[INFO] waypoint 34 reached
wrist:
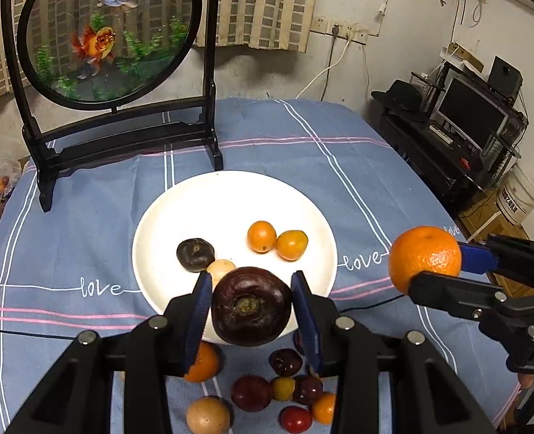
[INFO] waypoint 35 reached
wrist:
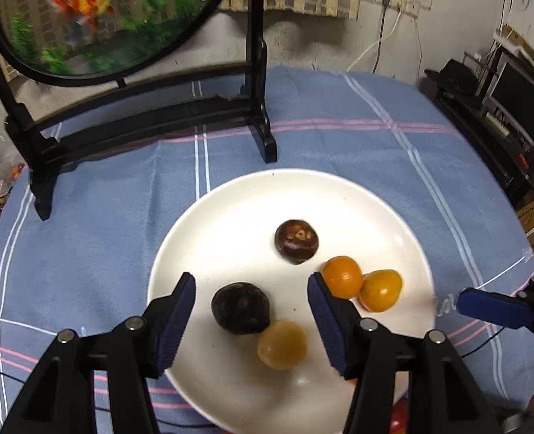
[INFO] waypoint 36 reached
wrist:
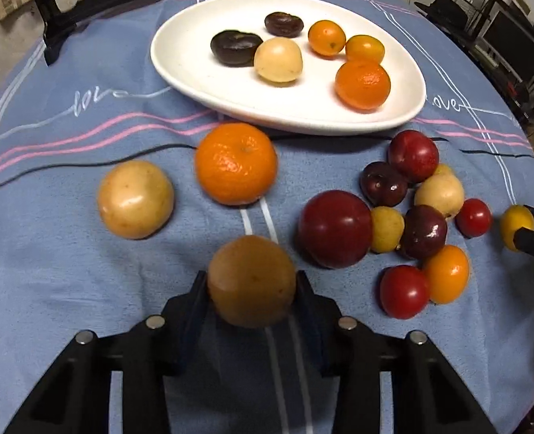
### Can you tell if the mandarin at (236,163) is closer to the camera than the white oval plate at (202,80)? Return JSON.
{"result": true}

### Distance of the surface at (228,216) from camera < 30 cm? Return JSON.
{"result": true}

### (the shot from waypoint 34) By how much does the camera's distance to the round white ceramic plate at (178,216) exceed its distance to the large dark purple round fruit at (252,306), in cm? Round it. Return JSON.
{"result_cm": 22}

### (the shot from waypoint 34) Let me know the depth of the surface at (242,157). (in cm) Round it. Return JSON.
{"result_cm": 45}

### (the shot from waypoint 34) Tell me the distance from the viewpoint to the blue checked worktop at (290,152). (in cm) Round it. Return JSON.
{"result_cm": 47}

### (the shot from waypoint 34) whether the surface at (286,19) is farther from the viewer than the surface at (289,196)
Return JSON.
{"result": true}

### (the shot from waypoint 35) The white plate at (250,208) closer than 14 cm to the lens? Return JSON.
{"result": false}

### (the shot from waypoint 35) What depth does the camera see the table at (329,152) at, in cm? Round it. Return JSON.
{"result_cm": 32}

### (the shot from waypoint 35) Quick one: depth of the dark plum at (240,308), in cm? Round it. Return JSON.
{"result_cm": 18}

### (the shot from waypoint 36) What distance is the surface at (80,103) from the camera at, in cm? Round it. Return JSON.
{"result_cm": 16}

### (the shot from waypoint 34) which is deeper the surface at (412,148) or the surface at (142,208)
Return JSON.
{"result": "surface at (412,148)"}

